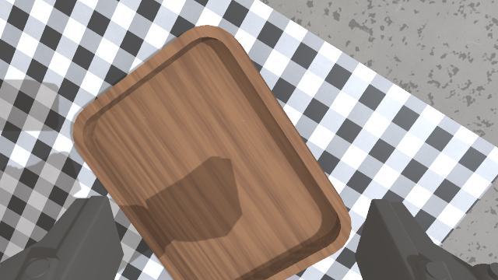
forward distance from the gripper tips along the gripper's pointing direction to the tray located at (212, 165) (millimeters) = 88
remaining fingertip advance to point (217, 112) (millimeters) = 99
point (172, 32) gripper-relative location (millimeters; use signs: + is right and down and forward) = [-41, -33, 121]
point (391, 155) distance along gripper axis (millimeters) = 83
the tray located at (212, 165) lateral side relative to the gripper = left
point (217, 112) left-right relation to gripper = left
